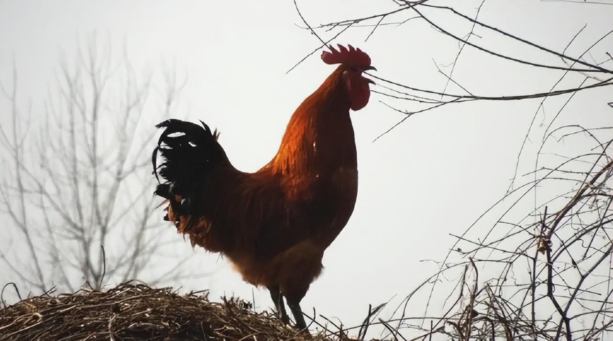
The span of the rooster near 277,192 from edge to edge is 42.8 cm.
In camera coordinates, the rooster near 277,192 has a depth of 199.8 cm.
